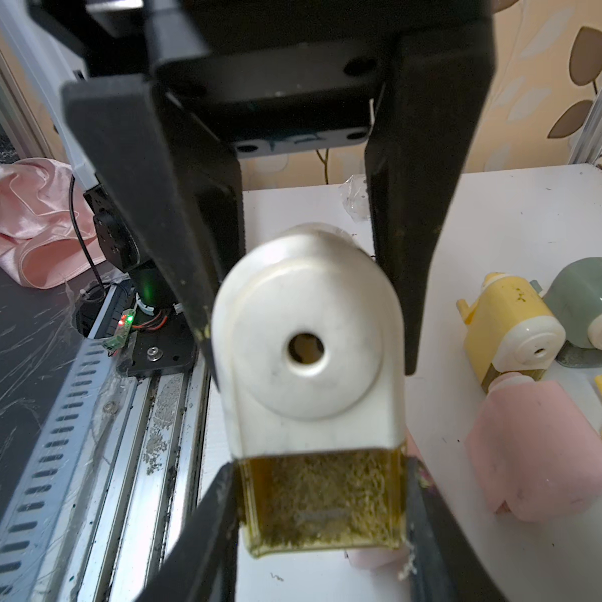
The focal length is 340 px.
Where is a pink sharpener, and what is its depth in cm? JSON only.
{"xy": [545, 465], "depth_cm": 19.6}
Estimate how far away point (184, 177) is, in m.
0.080
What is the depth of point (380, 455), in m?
0.085
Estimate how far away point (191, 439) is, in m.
0.284
